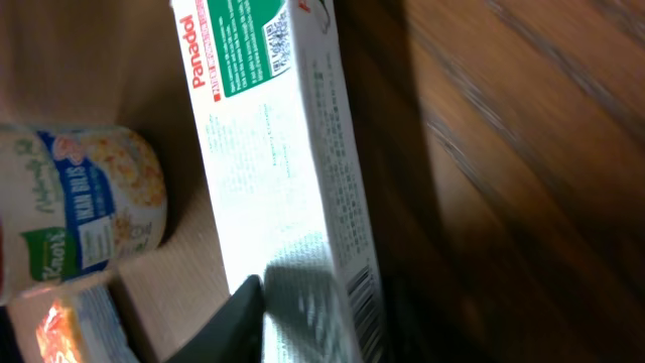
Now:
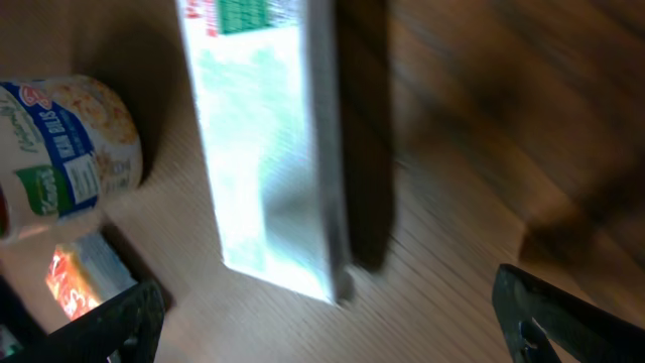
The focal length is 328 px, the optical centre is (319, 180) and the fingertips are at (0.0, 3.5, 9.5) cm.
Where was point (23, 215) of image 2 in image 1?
[20, 279]
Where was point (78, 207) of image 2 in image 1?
[84, 271]
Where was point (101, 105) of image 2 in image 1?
[134, 162]
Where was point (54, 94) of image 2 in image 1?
[89, 147]
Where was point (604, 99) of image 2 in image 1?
out of view
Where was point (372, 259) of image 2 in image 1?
out of view
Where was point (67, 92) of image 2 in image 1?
[102, 146]
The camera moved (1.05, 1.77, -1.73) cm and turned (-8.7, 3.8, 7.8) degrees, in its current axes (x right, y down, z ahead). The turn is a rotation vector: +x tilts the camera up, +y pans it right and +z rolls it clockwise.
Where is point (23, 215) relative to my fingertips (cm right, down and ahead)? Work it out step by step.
Same point in image 1: (20, 279)
Lens distortion: small
Without the rotation = (20, 279) rotated by (8.7, -3.8, -7.8) degrees = (6, 273)
Disparity in y = 273 - 215 = 58 px
Pixels from centre = 273 - 180 = 93 px
Depth = (focal length * move down - pixels from centre * move ahead) / disparity = (328 * 1.77 - 93 * (-1.73)) / 58 = (580.56 - (-160.89)) / 58 = 741.45 / 58 = 12.8 cm
Right of the camera ~ -11.7 cm
Down from the camera ~ 1.4 cm
Offset = (right, down, depth) - fingertips = (-11.7, 1.4, 12.8) - (0.0, 3.5, 9.5) = (-11.7, -2.1, 3.3) cm
Between the fingers? no
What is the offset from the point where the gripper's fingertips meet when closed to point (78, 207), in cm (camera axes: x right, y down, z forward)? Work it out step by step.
Same point in image 1: (84, 271)
Lens distortion: small
Without the rotation = (84, 271) rotated by (8.7, -3.8, -7.8) degrees = (71, 255)
Disparity in y = 255 - 207 = 48 px
Pixels from centre = 255 - 180 = 75 px
Depth = (focal length * move down - pixels from centre * move ahead) / disparity = (328 * 1.77 - 75 * (-1.73)) / 48 = (580.56 - (-129.75)) / 48 = 710.31 / 48 = 14.8 cm
Right of the camera = (x - centre x) * depth / focal length = (78 - 319) * 14.8 / 328 = -10.9 cm
Down from the camera = (y - centre y) * depth / focal length = (207 - 180) * 14.8 / 328 = 1.2 cm
Offset = (right, down, depth) - fingertips = (-10.9, 1.2, 14.8) - (0.0, 3.5, 9.5) = (-10.9, -2.3, 5.3) cm
Between the fingers? no
